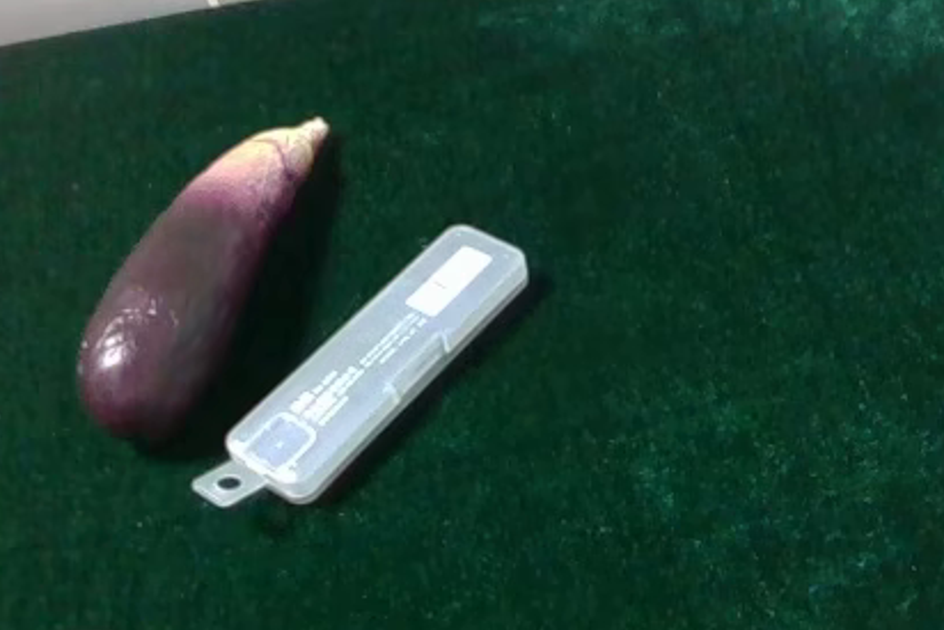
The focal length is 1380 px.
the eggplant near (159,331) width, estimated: 4 centimetres
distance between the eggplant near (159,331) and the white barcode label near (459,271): 11 centimetres
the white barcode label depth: 51 centimetres
